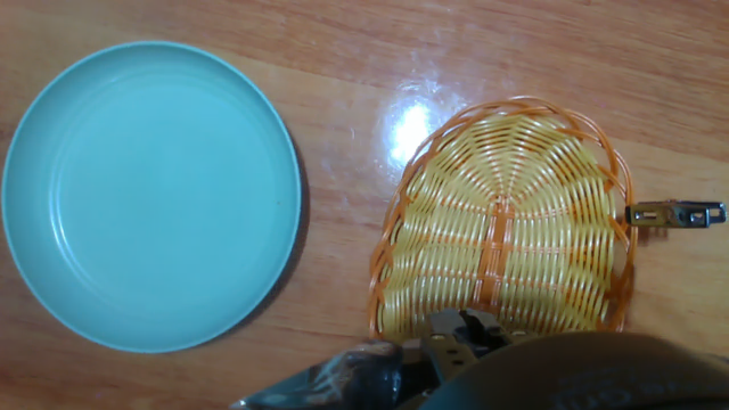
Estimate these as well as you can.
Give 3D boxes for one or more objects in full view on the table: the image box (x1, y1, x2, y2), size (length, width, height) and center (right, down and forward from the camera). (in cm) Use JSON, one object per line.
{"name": "yellow wicker basket", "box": [369, 97, 637, 341], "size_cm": [15.3, 14.0, 3.8], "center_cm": [8.1, 1.0, 32.2]}

